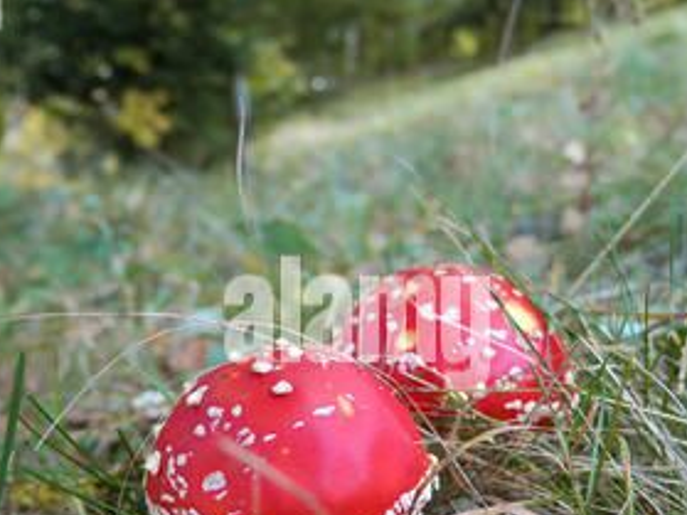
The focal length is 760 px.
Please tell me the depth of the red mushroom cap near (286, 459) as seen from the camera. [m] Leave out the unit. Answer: 0.223
